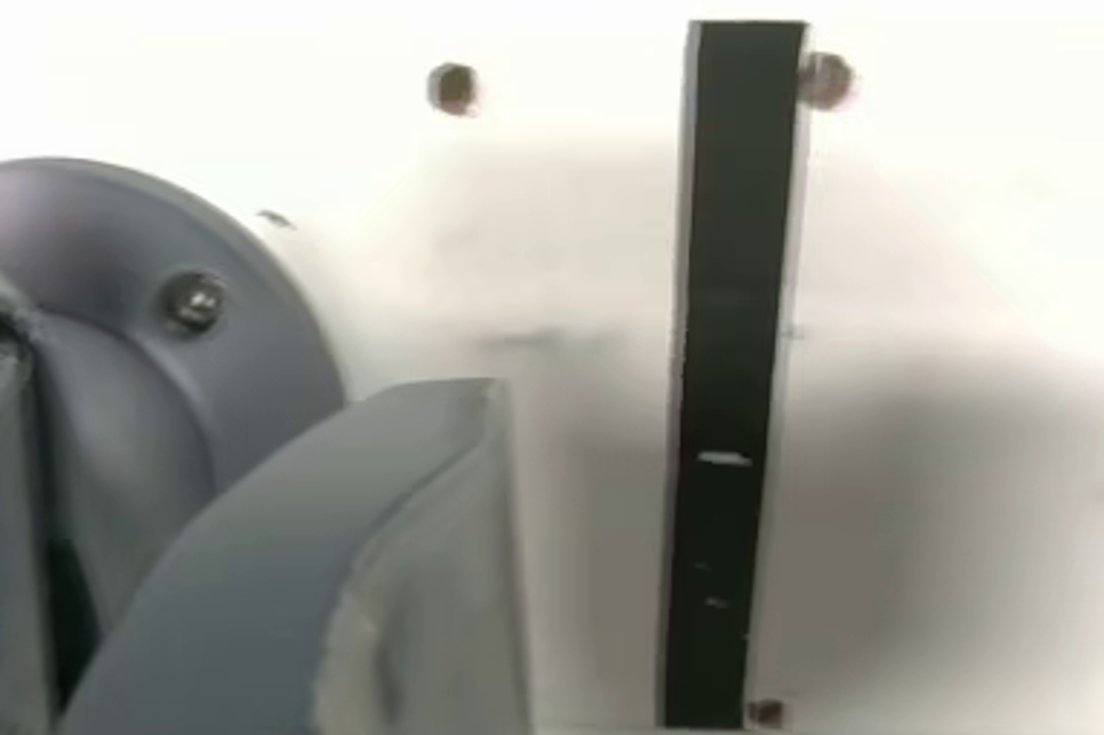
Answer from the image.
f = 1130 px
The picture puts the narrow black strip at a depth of 21.8 cm.
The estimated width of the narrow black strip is 2.0 cm.
